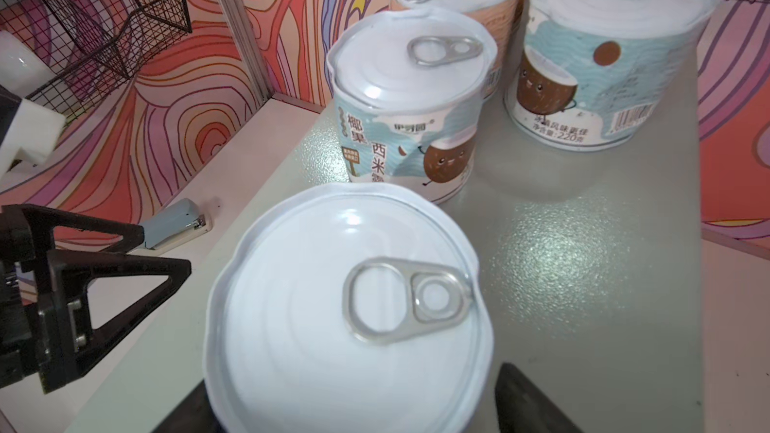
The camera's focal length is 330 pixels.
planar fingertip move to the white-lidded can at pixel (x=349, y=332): left 0.0 inches; up 1.0 inches
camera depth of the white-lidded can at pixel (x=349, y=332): 3.0 inches
